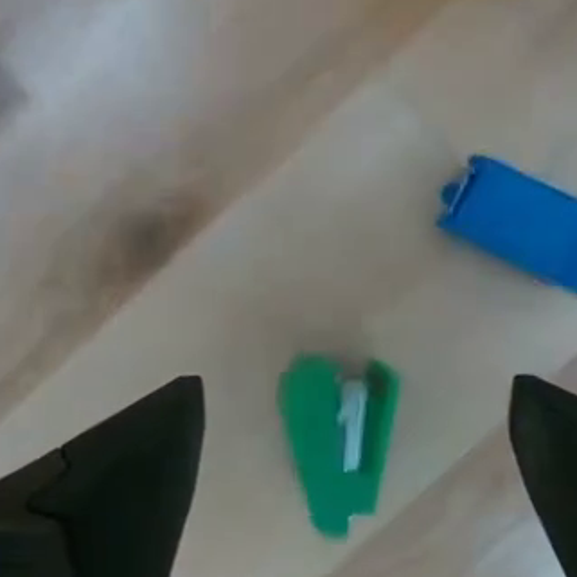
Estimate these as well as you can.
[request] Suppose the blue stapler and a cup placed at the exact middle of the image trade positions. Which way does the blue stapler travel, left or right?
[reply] left
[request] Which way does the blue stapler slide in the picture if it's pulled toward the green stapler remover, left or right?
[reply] left
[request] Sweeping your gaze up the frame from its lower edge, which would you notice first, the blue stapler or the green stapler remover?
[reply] the green stapler remover
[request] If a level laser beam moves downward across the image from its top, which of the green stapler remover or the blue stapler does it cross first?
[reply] the blue stapler
